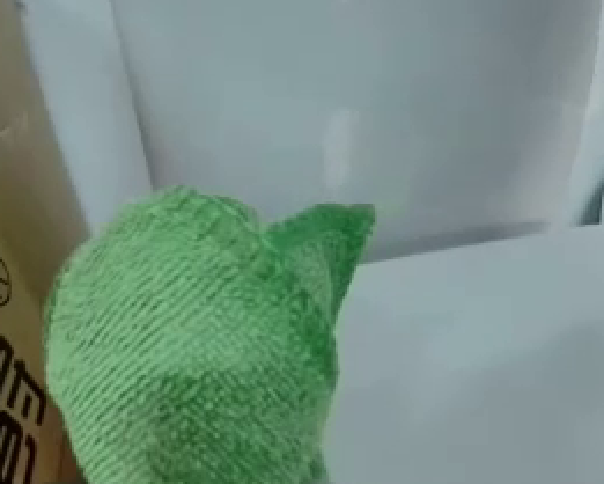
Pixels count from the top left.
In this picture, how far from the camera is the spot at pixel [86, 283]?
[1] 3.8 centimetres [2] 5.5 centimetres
[2]
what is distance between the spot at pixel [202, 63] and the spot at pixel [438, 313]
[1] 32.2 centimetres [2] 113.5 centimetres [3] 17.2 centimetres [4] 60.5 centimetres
[3]
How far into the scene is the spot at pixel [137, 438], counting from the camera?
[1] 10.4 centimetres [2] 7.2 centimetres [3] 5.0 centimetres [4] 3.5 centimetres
[3]
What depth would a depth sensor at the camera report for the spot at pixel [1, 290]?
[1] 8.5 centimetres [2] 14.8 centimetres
[2]
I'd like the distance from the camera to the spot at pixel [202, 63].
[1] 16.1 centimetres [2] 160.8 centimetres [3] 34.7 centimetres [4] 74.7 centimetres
[1]
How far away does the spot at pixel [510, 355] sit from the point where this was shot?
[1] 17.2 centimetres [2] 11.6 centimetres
[1]
